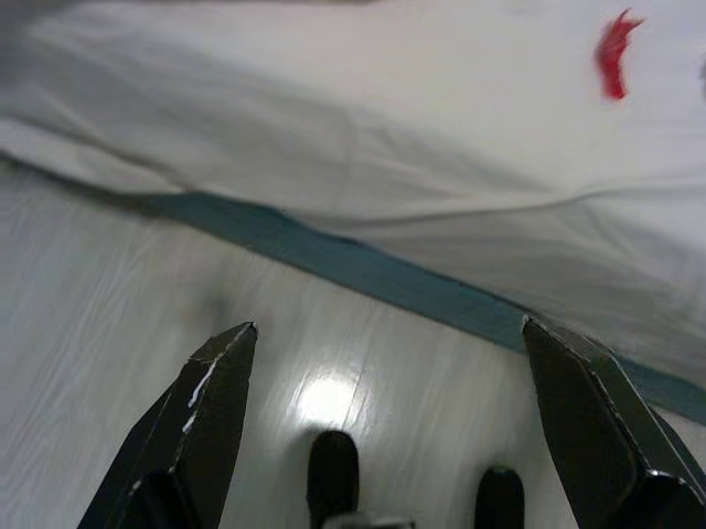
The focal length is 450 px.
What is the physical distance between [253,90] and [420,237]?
0.162 metres

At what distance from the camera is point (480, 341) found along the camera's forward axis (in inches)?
27.69

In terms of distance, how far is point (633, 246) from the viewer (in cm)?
29.4

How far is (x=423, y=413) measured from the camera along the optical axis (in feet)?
2.176

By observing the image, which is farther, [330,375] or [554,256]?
[330,375]

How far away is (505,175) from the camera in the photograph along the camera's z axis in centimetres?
28.8

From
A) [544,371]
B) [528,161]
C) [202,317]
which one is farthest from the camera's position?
[202,317]

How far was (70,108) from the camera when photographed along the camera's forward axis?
1.169ft

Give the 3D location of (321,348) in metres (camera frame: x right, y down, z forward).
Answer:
(-0.052, 0.129, 0.670)

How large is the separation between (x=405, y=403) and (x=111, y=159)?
49.8 cm

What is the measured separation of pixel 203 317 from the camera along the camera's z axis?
2.156 ft

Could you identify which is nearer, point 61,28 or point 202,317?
point 61,28

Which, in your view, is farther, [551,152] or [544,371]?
[551,152]

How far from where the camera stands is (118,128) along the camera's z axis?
0.358 metres

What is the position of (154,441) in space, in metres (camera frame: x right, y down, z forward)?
(-0.032, 0.028, 0.071)

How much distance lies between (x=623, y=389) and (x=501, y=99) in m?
0.257

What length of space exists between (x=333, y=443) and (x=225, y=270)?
0.980 ft

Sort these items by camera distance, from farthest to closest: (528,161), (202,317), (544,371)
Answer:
(202,317) > (528,161) > (544,371)

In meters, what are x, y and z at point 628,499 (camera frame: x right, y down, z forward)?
(0.042, 0.036, 0.068)

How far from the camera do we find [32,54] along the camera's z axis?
12.42 inches

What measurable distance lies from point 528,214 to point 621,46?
0.136m

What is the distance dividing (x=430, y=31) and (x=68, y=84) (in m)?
0.268

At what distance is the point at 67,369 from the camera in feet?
2.031
